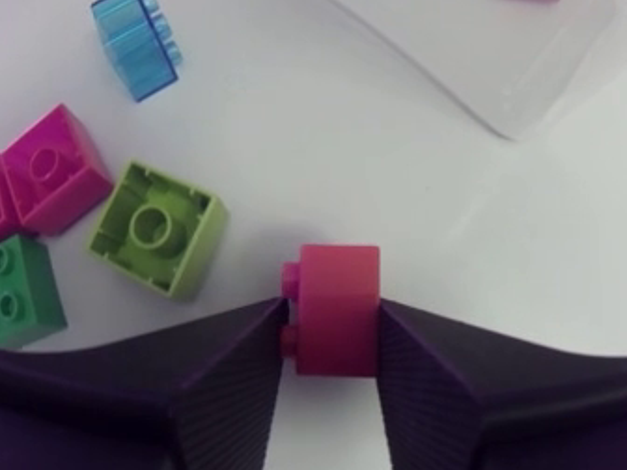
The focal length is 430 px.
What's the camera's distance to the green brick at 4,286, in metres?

0.113

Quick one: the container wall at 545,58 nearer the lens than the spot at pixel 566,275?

No.

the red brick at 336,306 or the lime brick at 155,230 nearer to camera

red brick

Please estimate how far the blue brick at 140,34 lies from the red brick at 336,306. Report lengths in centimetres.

10.7

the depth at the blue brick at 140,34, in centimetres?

12.2

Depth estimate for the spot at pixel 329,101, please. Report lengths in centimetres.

14.7

